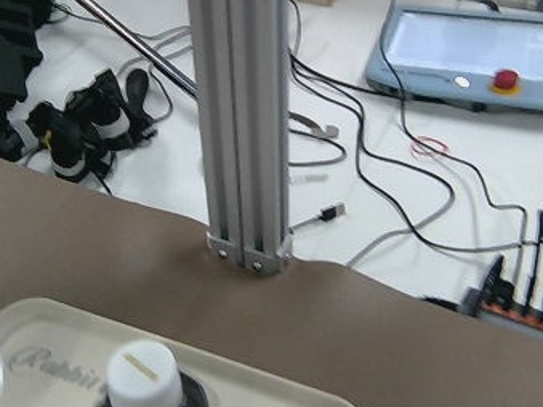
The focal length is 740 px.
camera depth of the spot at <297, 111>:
97cm
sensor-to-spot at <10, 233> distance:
67cm
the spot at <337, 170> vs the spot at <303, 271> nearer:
the spot at <303, 271>
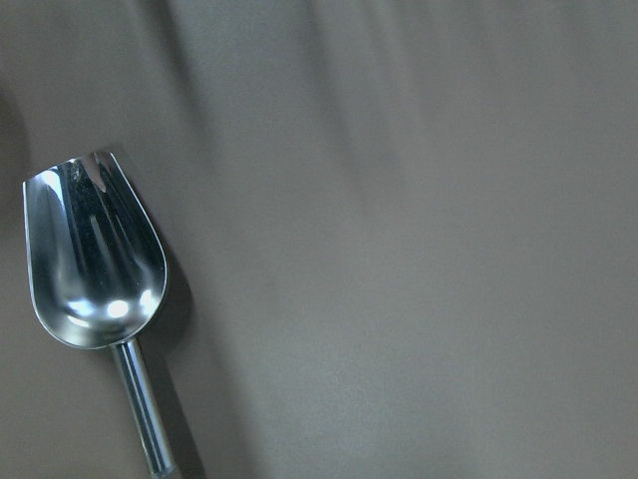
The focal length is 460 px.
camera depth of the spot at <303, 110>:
36cm
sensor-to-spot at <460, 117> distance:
37cm
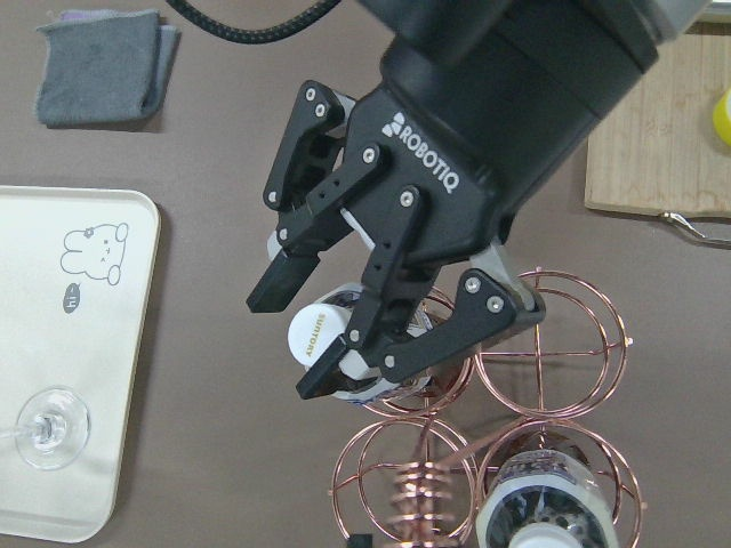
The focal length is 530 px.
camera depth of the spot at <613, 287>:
44cm
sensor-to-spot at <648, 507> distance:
40cm
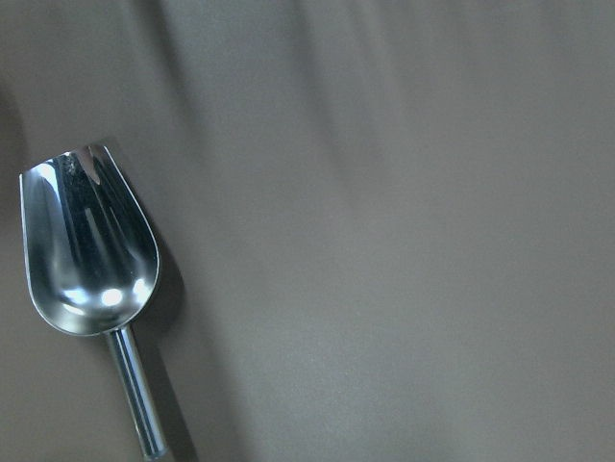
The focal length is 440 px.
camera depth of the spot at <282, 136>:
36cm
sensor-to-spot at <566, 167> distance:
37cm
